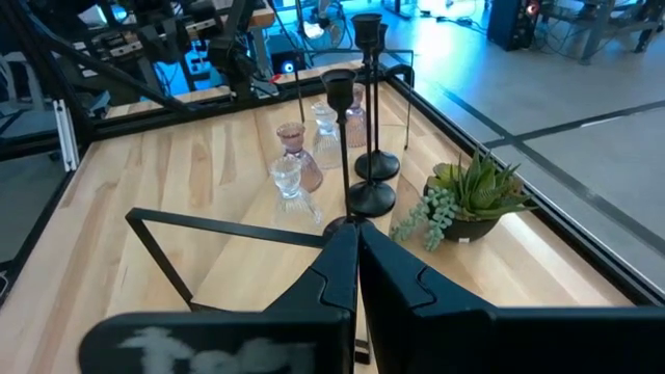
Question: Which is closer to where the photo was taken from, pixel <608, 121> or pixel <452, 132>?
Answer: pixel <452, 132>

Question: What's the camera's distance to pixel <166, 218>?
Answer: 0.27 m

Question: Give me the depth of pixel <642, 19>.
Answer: 2.83 m

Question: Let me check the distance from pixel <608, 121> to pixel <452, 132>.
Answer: 2.18 m

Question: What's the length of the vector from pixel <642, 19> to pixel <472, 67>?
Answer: 1.42 m

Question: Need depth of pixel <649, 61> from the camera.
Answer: 2.74 m

